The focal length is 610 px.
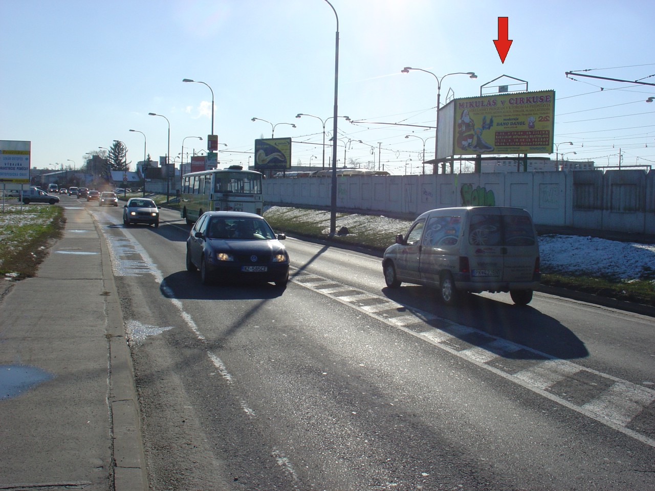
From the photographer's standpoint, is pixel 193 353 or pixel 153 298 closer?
pixel 193 353

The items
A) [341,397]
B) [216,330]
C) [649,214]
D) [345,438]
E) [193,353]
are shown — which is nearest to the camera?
[345,438]

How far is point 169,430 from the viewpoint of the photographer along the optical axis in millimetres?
4875

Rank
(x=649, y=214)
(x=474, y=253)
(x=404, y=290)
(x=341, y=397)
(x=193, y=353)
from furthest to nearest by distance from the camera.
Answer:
(x=649, y=214)
(x=404, y=290)
(x=474, y=253)
(x=193, y=353)
(x=341, y=397)

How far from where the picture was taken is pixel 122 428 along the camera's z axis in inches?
180

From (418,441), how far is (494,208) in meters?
7.12

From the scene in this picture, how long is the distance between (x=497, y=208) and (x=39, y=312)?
25.2ft

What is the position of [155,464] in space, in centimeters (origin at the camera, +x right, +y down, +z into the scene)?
(-119, 151, 424)

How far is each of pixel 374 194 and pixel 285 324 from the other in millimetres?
33095

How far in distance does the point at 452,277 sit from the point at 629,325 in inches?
115

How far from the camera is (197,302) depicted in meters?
10.9

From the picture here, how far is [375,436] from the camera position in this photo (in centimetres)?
477

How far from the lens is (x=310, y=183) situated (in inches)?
2061

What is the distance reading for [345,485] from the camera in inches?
155

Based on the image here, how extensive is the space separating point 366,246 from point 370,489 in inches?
793

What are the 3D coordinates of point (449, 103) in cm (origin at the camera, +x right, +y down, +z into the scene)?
(739, -863, 3719)

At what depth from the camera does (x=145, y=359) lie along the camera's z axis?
700 centimetres

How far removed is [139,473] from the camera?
12.7ft

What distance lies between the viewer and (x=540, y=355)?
24.7ft

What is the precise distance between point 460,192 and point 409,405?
27.5 metres

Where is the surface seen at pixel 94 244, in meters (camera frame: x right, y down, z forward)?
(-7.96, -0.03, 20.98)

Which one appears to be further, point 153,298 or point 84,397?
point 153,298

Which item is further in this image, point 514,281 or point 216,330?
point 514,281
